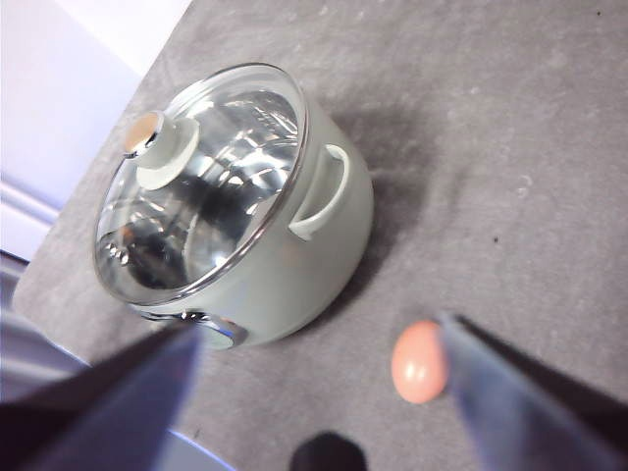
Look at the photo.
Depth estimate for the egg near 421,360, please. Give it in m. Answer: 0.313
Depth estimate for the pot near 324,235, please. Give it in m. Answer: 0.344
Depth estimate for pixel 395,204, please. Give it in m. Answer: 0.427
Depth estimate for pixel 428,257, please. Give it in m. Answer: 0.384
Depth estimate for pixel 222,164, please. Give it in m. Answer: 0.465
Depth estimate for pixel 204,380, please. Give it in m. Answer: 0.459
